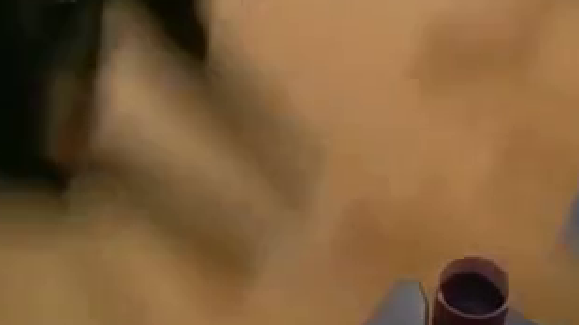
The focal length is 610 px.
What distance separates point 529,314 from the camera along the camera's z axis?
0.986 feet

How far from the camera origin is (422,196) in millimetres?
366

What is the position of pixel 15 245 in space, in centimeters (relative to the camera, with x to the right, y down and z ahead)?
(-19.5, 6.2, 48.0)

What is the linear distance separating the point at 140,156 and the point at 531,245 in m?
0.295

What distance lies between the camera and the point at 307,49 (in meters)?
0.475

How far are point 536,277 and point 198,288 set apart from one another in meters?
0.209

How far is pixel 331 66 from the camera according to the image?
1.496ft

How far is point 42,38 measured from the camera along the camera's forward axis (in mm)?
183

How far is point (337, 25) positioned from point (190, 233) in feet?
0.632

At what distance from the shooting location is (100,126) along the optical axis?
0.519m

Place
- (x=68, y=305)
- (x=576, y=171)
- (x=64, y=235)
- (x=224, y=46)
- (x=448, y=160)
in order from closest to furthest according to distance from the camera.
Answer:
1. (x=576, y=171)
2. (x=448, y=160)
3. (x=68, y=305)
4. (x=64, y=235)
5. (x=224, y=46)

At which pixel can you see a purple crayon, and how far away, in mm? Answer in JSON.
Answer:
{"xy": [467, 299], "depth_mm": 75}

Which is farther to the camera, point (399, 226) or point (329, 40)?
point (329, 40)

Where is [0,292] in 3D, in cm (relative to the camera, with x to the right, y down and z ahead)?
(-19.9, 9.2, 46.1)

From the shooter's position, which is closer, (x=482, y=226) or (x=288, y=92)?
(x=482, y=226)

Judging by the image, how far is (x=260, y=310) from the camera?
1.211 ft

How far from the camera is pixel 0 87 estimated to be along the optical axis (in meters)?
0.175

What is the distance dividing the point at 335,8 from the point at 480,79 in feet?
0.474
